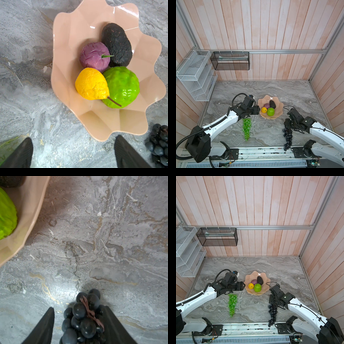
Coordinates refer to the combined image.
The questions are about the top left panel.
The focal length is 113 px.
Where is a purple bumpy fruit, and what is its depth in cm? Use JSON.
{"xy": [94, 57], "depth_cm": 19.8}
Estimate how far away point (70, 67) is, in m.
0.218
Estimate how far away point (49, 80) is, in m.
0.221
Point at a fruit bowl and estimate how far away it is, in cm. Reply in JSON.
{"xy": [68, 43], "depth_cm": 21.4}
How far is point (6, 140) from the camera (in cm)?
18.4
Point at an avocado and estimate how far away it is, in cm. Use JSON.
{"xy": [116, 43], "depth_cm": 21.8}
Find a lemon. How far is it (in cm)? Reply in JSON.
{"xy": [89, 84], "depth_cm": 17.9}
